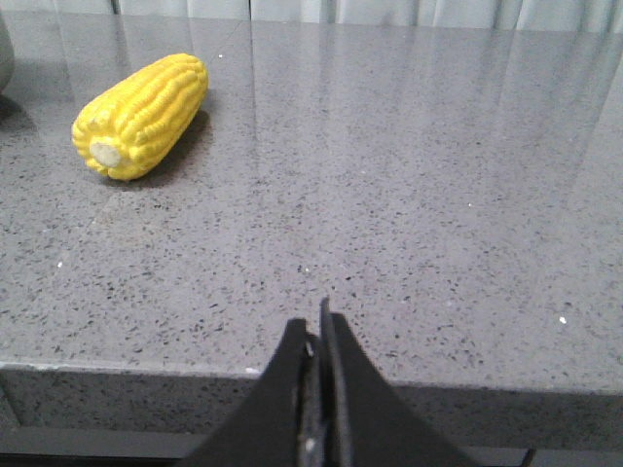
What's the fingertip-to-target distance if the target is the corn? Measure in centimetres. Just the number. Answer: 20.4
